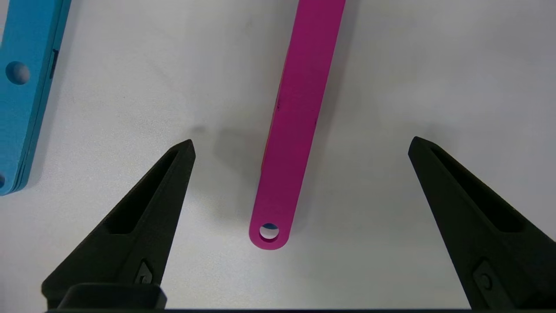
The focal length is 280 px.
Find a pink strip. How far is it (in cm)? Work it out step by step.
Position in the image: (302, 87)
Edges: (273, 117), (315, 127)
Apparent size = sqrt((315 - 273)^2 + (127 - 117)^2) = 43 px
Actual size ≈ 1.9 cm
Depth = focal length * actual size / apparent size = 280 * 1.9 / 43 = 12.4 cm
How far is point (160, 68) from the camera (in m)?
0.13
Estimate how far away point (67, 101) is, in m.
0.13
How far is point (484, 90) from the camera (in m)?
0.14
